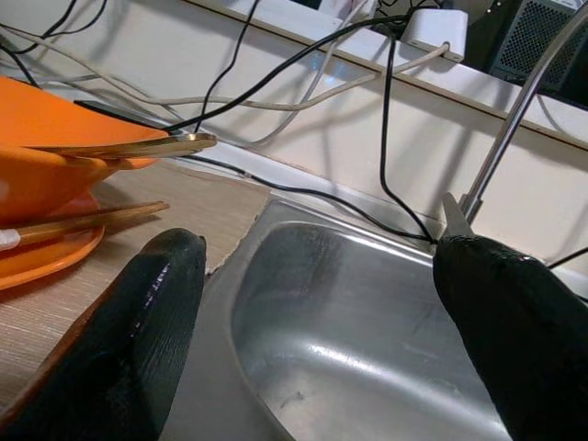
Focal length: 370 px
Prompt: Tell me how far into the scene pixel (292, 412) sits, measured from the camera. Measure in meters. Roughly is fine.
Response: Around 0.40 m.

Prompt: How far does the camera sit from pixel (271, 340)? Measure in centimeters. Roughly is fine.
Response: Around 45 cm.

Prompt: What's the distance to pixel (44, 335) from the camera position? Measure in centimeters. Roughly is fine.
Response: Around 13 cm.

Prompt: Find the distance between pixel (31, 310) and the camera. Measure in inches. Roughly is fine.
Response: Around 5 in.

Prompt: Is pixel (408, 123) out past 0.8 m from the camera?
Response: No.

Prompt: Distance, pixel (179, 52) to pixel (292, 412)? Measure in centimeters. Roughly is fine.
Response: Around 48 cm.

